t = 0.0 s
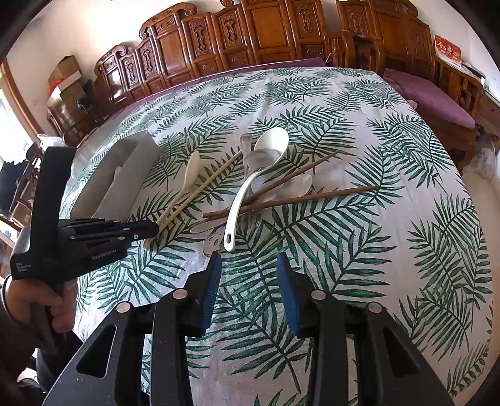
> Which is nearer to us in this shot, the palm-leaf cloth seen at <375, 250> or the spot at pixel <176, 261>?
Going with the palm-leaf cloth seen at <375, 250>.
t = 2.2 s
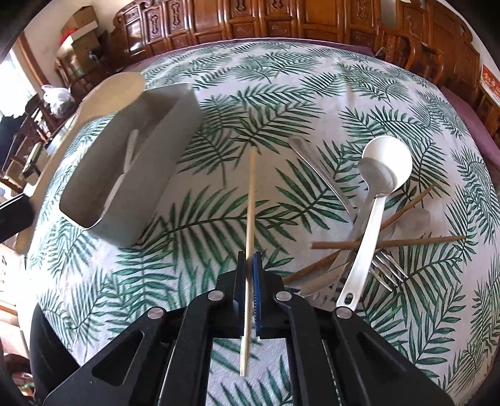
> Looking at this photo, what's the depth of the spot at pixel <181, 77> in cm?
That's 34.0 cm.
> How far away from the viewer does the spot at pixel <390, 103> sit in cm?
About 21.9 cm.
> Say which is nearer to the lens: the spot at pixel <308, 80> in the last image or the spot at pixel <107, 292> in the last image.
The spot at pixel <107, 292> in the last image, by the look of it.
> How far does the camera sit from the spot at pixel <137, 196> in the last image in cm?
About 15.3 cm.
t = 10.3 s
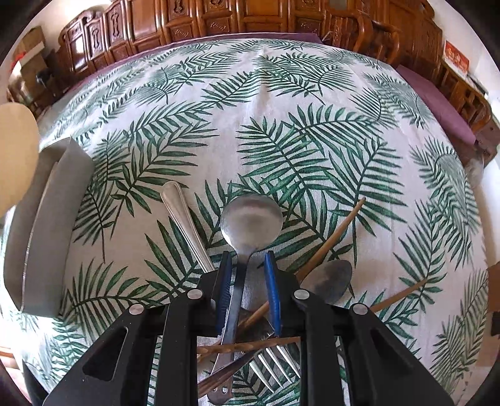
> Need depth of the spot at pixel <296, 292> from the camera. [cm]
Approximately 7.9 cm.
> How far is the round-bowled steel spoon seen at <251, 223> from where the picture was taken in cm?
Roughly 13.0 cm.
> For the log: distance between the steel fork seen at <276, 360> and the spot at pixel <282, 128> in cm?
Best guess: 20.2 cm.
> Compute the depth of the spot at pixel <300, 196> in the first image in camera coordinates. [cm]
20.7 cm or so.
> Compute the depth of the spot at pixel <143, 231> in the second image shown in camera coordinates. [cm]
Roughly 17.1 cm.
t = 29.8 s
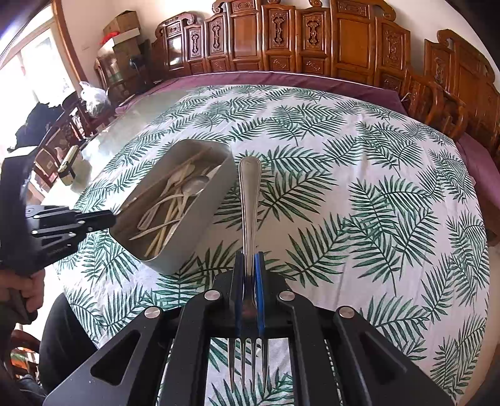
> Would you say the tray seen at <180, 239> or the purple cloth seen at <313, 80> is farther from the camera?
Looks like the purple cloth.
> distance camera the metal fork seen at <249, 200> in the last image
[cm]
Looks like 14.4 cm.
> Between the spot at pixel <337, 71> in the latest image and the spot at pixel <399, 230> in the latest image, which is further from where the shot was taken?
That would be the spot at pixel <337, 71> in the latest image.
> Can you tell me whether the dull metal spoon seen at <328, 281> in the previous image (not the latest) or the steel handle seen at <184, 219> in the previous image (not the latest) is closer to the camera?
Pretty sure it's the dull metal spoon.
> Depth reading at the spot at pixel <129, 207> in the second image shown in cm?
That's 14.5 cm.
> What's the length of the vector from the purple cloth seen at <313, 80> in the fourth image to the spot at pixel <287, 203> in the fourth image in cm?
93.0 cm or so.
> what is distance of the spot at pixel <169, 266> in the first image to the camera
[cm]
The spot at pixel <169, 266> in the first image sits about 19.7 cm away.
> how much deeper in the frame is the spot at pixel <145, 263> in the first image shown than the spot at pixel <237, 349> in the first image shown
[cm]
By about 7.1 cm.
